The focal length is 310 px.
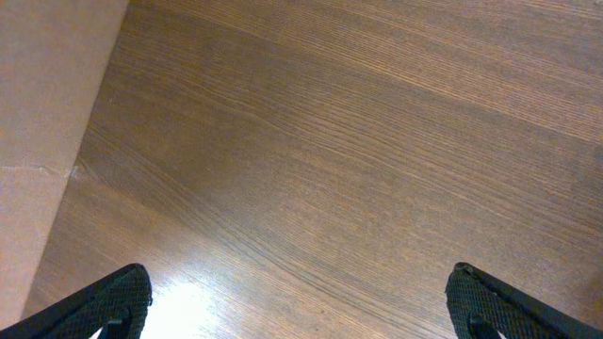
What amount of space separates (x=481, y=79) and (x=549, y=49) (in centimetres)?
7.1

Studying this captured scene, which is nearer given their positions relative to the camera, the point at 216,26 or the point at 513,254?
the point at 513,254

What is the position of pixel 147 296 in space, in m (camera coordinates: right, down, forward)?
(-0.049, 0.040, 0.096)

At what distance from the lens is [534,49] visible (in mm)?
326

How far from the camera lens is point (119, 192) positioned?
456 mm

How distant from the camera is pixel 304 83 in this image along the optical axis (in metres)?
0.389

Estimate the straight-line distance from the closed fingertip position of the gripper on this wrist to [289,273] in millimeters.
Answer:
305

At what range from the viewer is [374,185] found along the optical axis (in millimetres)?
362

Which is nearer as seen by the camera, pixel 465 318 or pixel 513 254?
pixel 465 318

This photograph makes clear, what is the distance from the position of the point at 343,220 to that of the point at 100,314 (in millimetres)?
314

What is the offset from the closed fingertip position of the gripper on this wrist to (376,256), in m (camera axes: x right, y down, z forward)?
(0.087, 0.068, 0.263)

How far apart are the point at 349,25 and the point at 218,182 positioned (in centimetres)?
26.3

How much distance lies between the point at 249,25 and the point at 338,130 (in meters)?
0.191

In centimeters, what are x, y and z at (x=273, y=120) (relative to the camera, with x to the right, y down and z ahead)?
(-3.8, -6.5, 39.8)

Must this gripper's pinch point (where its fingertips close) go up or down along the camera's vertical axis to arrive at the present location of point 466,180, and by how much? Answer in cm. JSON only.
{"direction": "up", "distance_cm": 2.3}

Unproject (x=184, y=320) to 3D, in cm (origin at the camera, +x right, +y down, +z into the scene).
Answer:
(-16.5, 20.9, 42.1)

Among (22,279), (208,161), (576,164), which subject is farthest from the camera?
(22,279)

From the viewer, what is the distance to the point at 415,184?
351 millimetres

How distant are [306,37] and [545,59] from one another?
0.882ft

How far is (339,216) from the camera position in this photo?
371mm

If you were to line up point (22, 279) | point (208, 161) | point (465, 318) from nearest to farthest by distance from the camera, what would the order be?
point (465, 318), point (208, 161), point (22, 279)

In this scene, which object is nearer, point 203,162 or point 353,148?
point 353,148

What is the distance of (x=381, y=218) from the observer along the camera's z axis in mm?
359

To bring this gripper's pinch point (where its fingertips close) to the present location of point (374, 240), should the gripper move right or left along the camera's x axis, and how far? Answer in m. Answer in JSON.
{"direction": "right", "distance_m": 0.085}

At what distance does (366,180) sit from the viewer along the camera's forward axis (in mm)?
365

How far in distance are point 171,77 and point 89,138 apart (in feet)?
0.560

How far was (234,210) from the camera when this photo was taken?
407 millimetres
